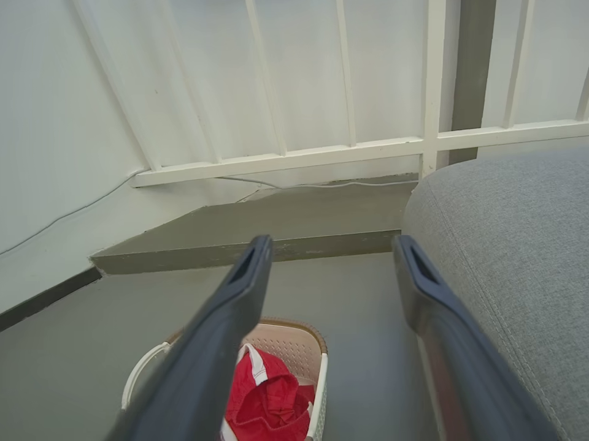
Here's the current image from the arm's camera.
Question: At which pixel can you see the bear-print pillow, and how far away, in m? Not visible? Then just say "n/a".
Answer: n/a

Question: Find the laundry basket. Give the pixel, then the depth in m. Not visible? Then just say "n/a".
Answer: (293, 350), 0.50 m

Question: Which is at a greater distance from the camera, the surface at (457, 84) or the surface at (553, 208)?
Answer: surface at (457, 84)

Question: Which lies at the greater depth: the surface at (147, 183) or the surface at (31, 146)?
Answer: surface at (147, 183)

